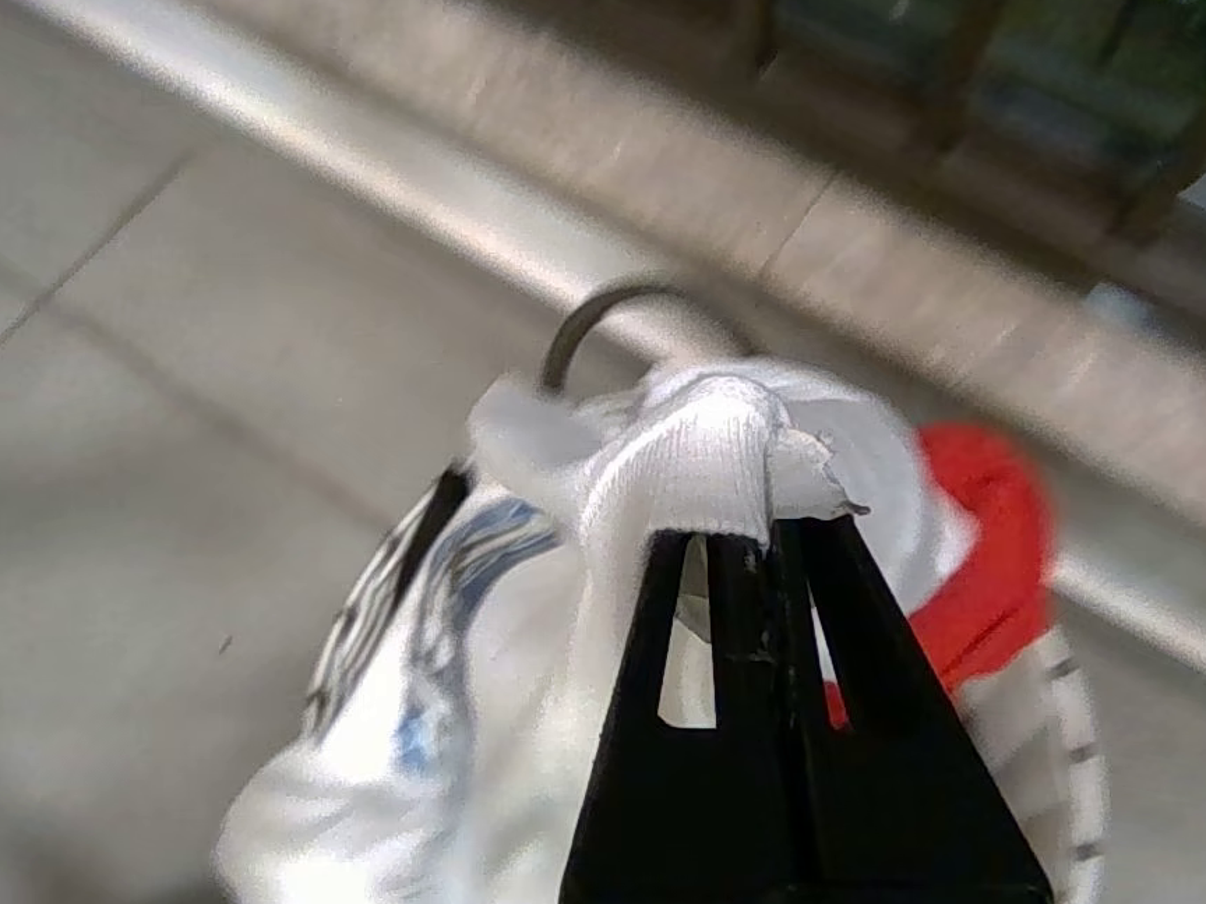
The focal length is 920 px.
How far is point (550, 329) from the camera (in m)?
0.860
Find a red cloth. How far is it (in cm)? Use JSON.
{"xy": [979, 621], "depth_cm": 40.6}
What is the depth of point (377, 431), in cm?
84.7
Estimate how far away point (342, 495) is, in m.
0.826
